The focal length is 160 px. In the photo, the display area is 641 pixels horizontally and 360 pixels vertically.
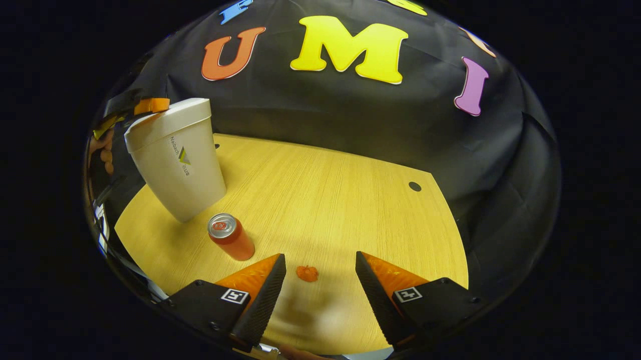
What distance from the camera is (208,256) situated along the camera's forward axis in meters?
0.244

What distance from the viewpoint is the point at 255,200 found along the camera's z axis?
0.390 m

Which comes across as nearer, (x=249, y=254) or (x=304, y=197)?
(x=249, y=254)

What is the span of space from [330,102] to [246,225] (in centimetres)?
49.2

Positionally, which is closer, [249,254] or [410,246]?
[249,254]

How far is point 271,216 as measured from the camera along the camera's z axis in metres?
0.358

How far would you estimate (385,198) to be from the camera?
44.3 centimetres

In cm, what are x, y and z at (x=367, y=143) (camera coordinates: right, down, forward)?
(17.8, -17.9, 58.4)

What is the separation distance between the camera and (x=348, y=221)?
37.0 cm

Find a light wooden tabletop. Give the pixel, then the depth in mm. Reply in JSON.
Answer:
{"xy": [330, 200], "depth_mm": 420}

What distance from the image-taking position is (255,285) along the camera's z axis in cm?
8.2

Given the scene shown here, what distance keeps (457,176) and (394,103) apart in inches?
19.97

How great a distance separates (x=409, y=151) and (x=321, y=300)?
62.6cm

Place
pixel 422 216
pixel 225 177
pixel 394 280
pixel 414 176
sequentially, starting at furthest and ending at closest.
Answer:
pixel 414 176 > pixel 225 177 > pixel 422 216 > pixel 394 280

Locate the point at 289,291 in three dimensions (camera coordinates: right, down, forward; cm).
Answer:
(-5.7, 21.9, 22.5)

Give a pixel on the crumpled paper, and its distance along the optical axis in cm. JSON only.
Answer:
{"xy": [307, 273], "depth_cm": 24.6}

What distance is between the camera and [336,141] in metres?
0.609

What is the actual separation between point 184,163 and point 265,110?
0.418 meters

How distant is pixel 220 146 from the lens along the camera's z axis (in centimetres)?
59.5
